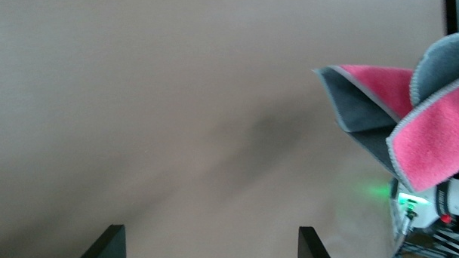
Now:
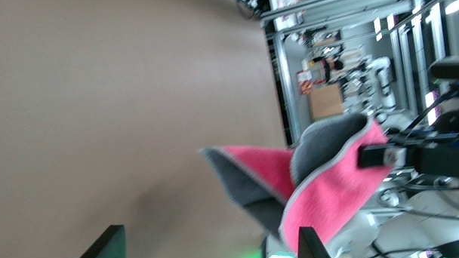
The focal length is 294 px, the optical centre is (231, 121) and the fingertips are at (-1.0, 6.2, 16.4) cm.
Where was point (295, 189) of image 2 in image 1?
[412, 110]
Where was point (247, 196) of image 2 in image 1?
[360, 121]
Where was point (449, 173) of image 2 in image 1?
out of view
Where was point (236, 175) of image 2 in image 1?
[349, 97]
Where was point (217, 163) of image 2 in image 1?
[330, 84]
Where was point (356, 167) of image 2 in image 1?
out of view
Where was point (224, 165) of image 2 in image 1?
[338, 86]
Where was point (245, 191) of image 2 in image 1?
[358, 114]
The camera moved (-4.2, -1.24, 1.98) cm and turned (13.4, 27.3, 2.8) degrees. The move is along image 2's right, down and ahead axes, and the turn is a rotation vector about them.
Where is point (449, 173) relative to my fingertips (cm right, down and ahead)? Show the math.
In image 1: out of view, so can't triangulate
Estimated depth ≈ 25.4 cm
Right of the camera ≈ 19.1 cm
Down from the camera ≈ 4.6 cm
From the fingertips = (right, down, depth) − fingertips = (19.1, 4.6, 25.4) − (-1.0, 6.2, 16.4) = (20.1, -1.6, 9.0) cm
Would closing now pinch that exact spot? no
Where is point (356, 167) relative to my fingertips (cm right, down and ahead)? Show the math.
In image 1: out of view, so can't triangulate
Estimated depth ≈ 27.8 cm
Right of the camera = (x − centre x) × depth / focal length = (356 − 231) × 27.8 / 294 = 11.8 cm
Down from the camera = (y − centre y) × depth / focal length = (167 − 121) × 27.8 / 294 = 4.3 cm
From the fingertips = (right, down, depth) − fingertips = (11.8, 4.3, 27.8) − (-1.0, 6.2, 16.4) = (12.8, -1.9, 11.4) cm
Would closing now pinch that exact spot? no
